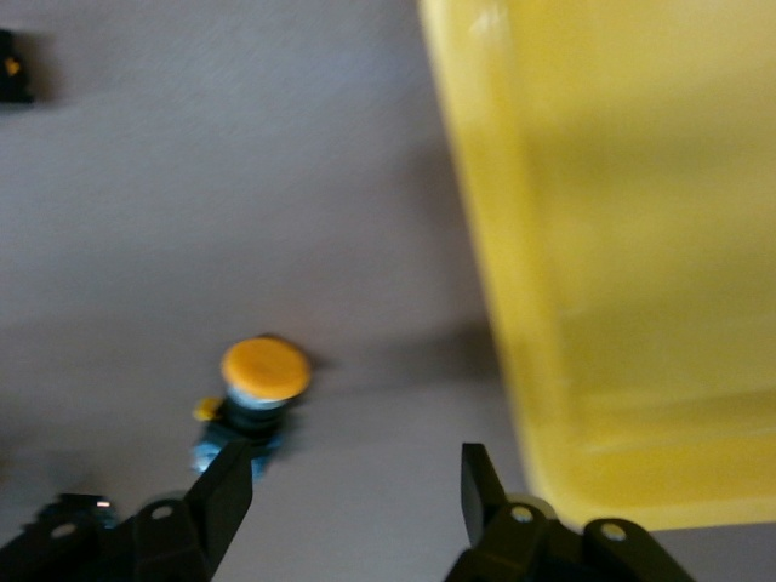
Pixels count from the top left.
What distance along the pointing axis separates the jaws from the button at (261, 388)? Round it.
around 6 cm
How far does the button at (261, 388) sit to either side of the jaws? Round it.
5 cm left
